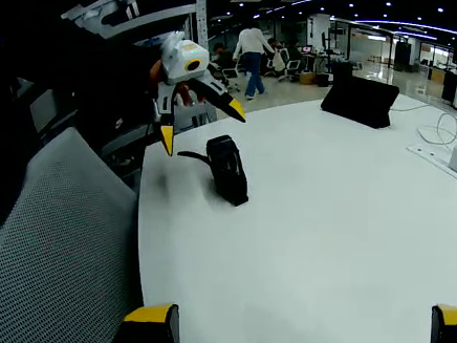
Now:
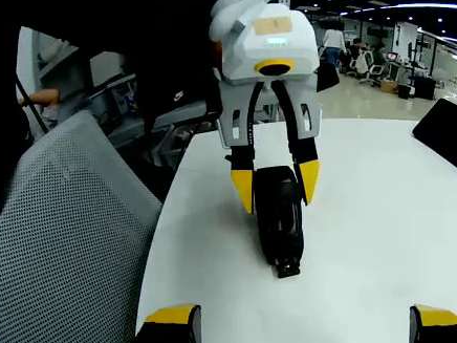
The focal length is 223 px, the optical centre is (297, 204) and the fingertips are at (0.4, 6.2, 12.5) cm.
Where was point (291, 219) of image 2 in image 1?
[235, 161]
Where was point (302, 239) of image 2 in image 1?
[245, 178]
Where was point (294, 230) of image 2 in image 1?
[237, 170]
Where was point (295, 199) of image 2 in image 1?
[234, 150]
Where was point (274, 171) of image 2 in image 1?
[217, 139]
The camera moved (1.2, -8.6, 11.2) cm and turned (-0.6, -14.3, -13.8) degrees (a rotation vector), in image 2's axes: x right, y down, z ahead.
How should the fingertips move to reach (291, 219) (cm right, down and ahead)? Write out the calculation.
Match in image 1: (235, 161)
Lens distortion: small
With the camera's turn undone = (235, 161) rotated by (0.6, 14.3, 13.8) degrees = (303, 153)
Shift in y = 153 − 219 = -66 px
Pixels from centre = 153 − 204 = -51 px
Depth = (focal length × move down − pixels from centre × move ahead) / shift = (223 × (-8.6) − (-51) × 11.2) / (-66) = (-1917.8 − (-571.2)) / (-66) = -1346.6 / (-66) = 20.4 cm
Right of the camera = (x − centre x) × depth / focal length = (291 − 297) × 20.4 / 223 = -0.5 cm
Down from the camera = (y − centre y) × depth / focal length = (219 − 204) × 20.4 / 223 = 1.4 cm
From the fingertips = (right, down, depth) − fingertips = (-0.5, 1.4, 20.4) − (0.4, 6.2, 12.5) = (-0.9, -4.8, 7.9) cm
Between the fingers? no
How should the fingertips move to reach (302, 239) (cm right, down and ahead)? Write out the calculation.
Match in image 1: (245, 178)
Lens distortion: small
With the camera's turn undone = (245, 178) rotated by (0.6, 14.3, 13.8) degrees = (309, 171)
Shift in y = 171 − 239 = -68 px
Pixels from centre = 171 − 204 = -33 px
Depth = (focal length × move down − pixels from centre × move ahead) / shift = (223 × (-8.6) − (-33) × 11.2) / (-68) = (-1917.8 − (-369.6)) / (-68) = -1548.2 / (-68) = 22.8 cm
Right of the camera = (x − centre x) × depth / focal length = (302 − 297) × 22.8 / 223 = 0.5 cm
Down from the camera = (y − centre y) × depth / focal length = (239 − 204) × 22.8 / 223 = 3.6 cm
From the fingertips = (right, down, depth) − fingertips = (0.5, 3.6, 22.8) − (0.4, 6.2, 12.5) = (0.1, -2.6, 10.3) cm
Between the fingers? no
